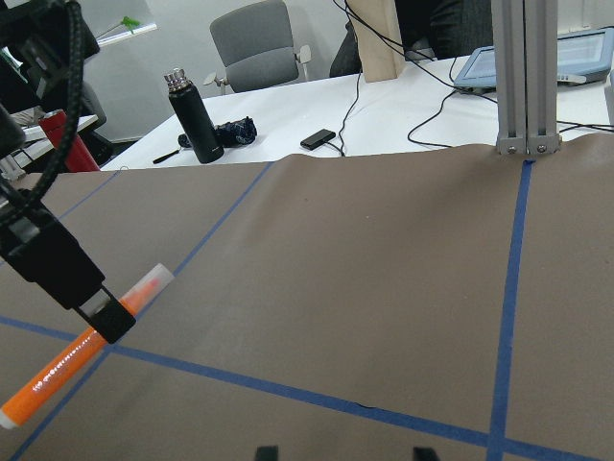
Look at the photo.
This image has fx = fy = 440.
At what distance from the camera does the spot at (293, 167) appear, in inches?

28.4 inches

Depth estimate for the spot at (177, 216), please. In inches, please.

28.0 inches

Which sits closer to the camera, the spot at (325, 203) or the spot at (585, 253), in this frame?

the spot at (585, 253)

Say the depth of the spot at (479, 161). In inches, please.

22.4 inches

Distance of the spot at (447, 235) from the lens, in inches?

18.8 inches

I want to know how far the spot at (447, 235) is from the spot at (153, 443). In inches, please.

13.8 inches

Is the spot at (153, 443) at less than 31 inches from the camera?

yep

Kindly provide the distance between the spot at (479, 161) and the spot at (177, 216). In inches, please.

18.0 inches

